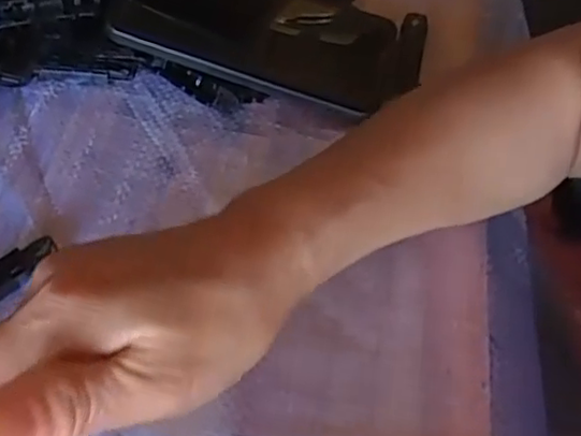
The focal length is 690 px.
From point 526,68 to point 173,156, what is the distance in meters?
0.187

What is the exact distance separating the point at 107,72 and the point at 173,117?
2.07 inches

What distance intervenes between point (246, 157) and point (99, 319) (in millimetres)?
199

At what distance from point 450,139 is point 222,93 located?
5.87 inches

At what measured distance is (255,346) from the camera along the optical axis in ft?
0.728

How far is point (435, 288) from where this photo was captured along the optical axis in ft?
1.111

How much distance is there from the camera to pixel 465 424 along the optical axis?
12.51 inches

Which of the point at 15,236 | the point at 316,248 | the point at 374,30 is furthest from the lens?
the point at 374,30

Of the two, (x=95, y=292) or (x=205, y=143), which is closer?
(x=95, y=292)

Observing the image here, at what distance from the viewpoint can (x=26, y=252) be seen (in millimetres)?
342

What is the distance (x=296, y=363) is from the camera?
32.8 cm

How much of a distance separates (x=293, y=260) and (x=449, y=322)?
12.6 cm

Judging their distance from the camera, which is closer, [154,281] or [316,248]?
[154,281]

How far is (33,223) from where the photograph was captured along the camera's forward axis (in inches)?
14.00

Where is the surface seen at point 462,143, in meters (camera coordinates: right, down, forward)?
(0.071, -0.033, 0.299)

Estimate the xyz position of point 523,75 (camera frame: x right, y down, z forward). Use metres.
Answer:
(0.105, -0.066, 0.321)

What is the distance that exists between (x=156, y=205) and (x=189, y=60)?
0.085 m

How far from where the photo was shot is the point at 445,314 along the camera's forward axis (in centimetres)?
33.6

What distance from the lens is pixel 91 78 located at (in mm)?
405

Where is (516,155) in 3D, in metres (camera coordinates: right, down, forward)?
(0.098, -0.030, 0.317)

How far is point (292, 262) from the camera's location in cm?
23.5

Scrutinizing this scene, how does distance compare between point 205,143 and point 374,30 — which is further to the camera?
point 374,30

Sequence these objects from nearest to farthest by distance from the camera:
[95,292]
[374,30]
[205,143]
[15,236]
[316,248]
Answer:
[95,292] < [316,248] < [15,236] < [205,143] < [374,30]
